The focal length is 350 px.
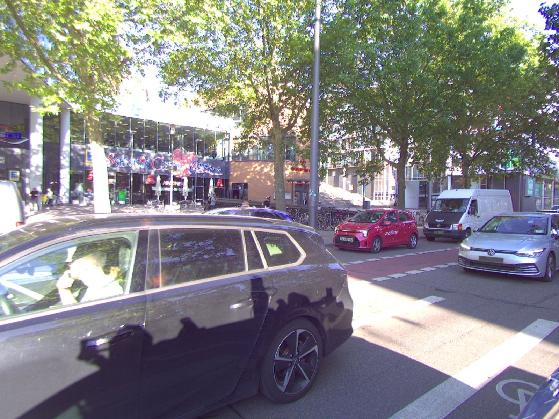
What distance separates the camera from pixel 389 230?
12.0 m

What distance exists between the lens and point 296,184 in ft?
171

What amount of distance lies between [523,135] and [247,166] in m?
29.7

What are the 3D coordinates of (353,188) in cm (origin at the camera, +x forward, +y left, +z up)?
(7830, -1672, 462)

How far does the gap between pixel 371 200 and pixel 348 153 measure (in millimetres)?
44476

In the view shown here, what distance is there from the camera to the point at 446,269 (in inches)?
334

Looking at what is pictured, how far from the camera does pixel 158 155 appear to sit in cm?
4072

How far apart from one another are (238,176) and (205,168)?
4356 millimetres

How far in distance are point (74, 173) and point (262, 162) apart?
830 inches

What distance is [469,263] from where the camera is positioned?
798 cm

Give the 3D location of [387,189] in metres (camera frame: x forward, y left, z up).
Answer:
(71.57, -22.27, 4.01)

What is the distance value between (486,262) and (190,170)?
3925 centimetres

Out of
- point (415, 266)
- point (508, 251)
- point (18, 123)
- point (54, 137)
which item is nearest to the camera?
point (508, 251)

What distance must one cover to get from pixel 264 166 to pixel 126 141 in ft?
54.6

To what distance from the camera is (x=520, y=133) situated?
28434 millimetres

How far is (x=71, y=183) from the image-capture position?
1398 inches

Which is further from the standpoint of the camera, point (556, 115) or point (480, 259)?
point (556, 115)

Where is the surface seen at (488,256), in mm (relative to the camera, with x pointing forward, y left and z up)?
(7543, -4548, -980)

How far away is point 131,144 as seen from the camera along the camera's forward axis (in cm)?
3797

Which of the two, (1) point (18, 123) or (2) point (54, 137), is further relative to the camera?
(1) point (18, 123)

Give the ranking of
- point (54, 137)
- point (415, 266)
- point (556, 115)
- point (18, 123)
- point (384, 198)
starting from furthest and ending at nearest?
point (384, 198), point (18, 123), point (54, 137), point (556, 115), point (415, 266)

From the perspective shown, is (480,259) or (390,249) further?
(390,249)

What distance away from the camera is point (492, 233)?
8114mm
